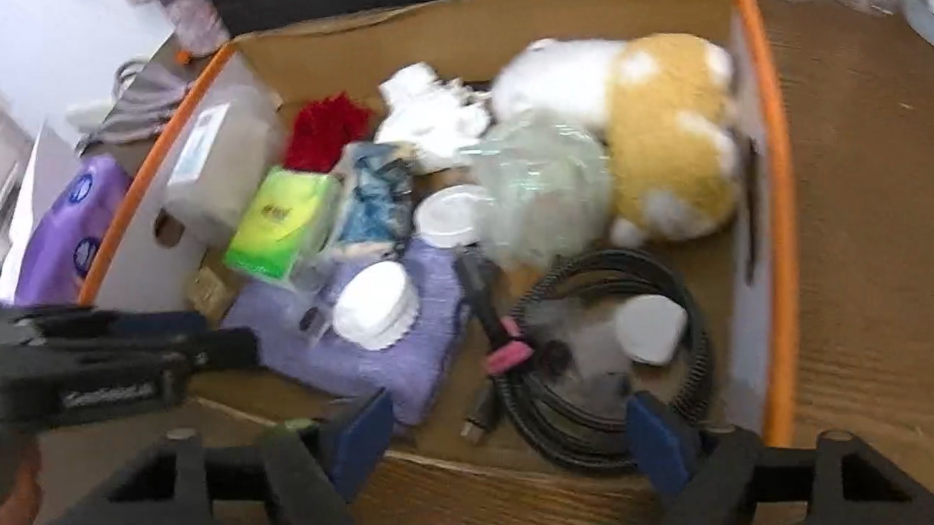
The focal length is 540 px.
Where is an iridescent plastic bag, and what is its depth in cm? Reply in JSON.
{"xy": [543, 170], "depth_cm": 21.2}
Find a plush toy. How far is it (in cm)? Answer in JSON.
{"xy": [656, 95], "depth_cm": 22.3}
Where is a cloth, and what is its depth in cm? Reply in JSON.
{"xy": [414, 367], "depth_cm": 23.2}
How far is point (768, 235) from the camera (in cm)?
17.5
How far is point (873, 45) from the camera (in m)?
0.285
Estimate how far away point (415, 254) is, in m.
0.261
